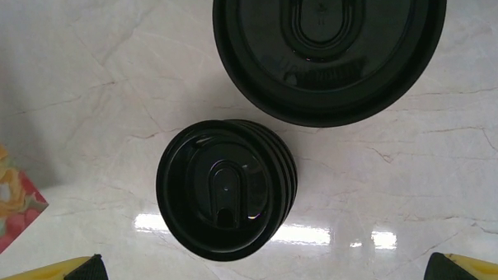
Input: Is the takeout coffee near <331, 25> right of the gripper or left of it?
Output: right
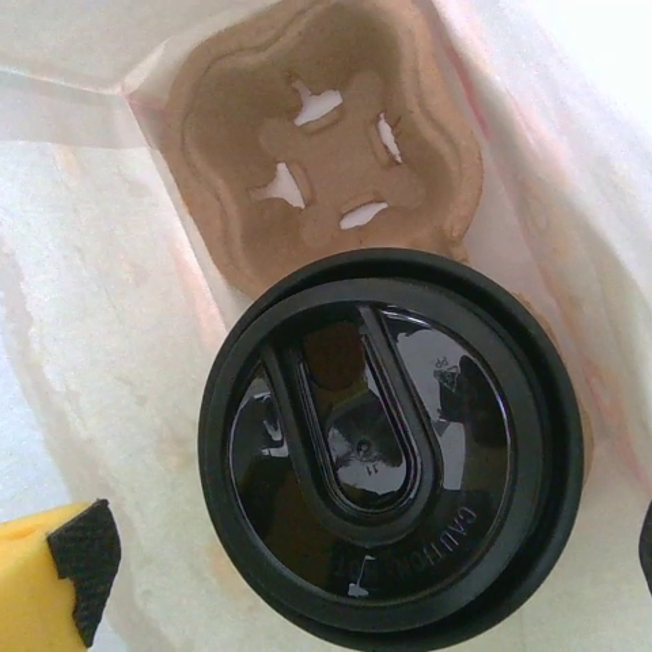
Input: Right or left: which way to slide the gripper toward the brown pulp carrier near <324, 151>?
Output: left
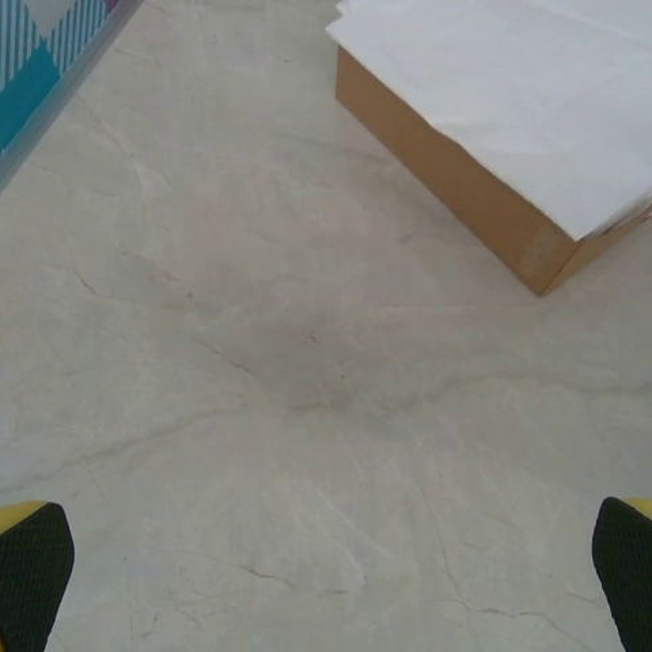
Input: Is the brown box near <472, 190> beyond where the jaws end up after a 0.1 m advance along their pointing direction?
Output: yep
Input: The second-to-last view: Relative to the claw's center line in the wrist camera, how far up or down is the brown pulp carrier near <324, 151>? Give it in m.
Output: 0.041 m up
